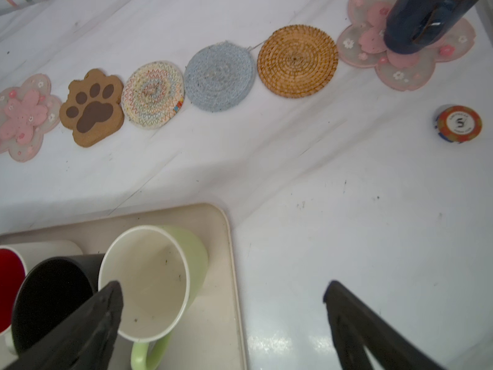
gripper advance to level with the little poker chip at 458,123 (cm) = 16.8
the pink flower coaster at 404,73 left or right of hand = right
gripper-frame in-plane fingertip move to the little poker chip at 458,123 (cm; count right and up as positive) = [+27.0, +3.0]
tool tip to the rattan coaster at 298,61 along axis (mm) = 261
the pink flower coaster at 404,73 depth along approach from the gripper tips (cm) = 22.4
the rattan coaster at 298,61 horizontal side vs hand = right
